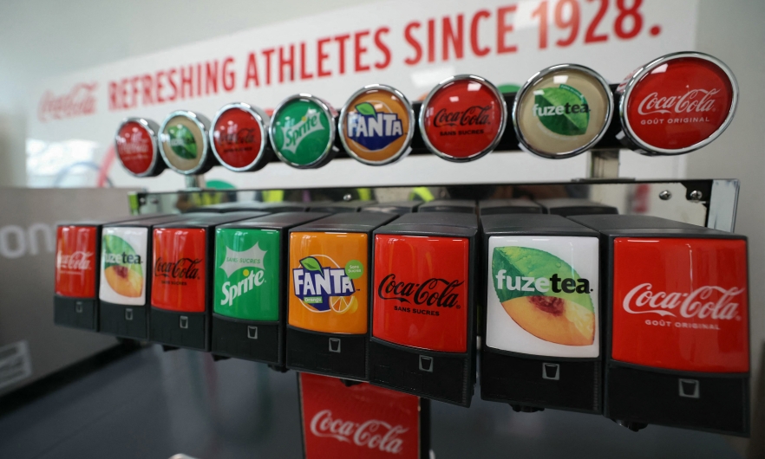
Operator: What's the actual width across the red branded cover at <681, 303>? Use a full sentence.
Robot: In reality, the red branded cover at <681, 303> is 7.7 centimetres wide.
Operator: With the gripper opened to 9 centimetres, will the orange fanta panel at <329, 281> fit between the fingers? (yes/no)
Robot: yes
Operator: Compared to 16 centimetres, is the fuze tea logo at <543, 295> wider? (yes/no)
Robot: no
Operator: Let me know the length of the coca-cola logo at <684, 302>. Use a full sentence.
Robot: Physically, the coca-cola logo at <684, 302> is about 6.0 centimetres in length.
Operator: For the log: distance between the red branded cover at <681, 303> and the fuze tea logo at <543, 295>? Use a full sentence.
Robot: The segment joining the red branded cover at <681, 303> and the fuze tea logo at <543, 295> has a length of 6.6 centimetres.
